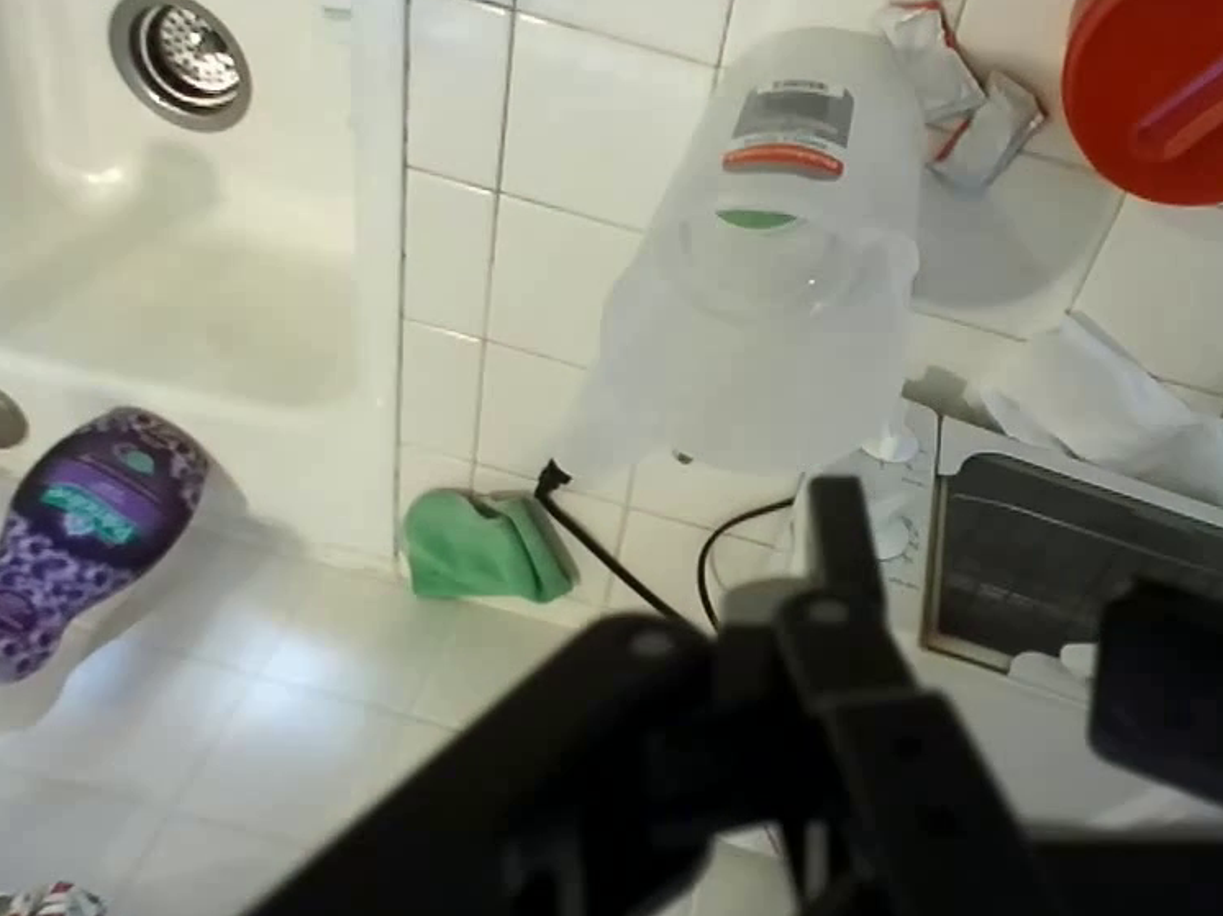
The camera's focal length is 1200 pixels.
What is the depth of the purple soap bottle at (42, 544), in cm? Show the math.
Real size ≈ 8.4 cm
Edge pixels: (8, 509), (98, 600)
Apparent size = √((98 − 8)² + (600 − 509)²) = 128 px
Distance = focal length × real size / apparent size = 1200 × 8.4 / 128 = 78.8 cm
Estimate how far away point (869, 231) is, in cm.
46.4
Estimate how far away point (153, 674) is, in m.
0.852
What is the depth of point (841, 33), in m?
0.601
